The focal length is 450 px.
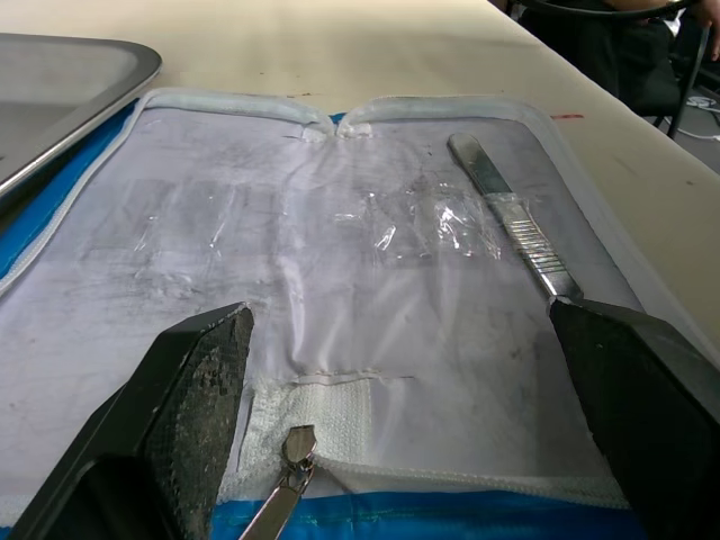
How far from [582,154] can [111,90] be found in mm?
192

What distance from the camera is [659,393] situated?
0.06m

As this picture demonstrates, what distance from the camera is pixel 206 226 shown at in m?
0.12

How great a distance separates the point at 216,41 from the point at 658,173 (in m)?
0.25

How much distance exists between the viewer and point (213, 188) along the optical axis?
13.7 cm

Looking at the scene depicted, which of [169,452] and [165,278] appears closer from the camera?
[169,452]

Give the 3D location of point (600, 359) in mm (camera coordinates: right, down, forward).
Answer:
(42, 15, 78)

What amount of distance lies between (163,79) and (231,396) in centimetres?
20.1

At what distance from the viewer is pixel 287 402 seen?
0.09 m

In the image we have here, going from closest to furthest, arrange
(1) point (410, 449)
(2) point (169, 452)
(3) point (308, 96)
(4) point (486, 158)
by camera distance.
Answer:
(2) point (169, 452), (1) point (410, 449), (4) point (486, 158), (3) point (308, 96)

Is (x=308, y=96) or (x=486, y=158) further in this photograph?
(x=308, y=96)

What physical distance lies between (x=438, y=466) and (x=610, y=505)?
2.9 cm

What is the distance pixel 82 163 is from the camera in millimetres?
149

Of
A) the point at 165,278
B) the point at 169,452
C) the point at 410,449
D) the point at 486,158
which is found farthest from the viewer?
the point at 486,158

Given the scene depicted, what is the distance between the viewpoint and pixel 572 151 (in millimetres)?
152

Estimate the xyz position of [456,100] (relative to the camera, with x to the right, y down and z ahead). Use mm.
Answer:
(38, -68, 178)

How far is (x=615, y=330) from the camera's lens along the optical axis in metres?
0.07

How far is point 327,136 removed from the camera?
0.533 feet

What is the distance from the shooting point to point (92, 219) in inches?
4.90

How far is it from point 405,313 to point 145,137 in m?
0.12

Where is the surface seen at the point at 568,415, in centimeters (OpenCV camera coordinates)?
(4.1, 2.8, 8.7)

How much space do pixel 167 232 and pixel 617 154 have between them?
15.0 cm

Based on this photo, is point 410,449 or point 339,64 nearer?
point 410,449
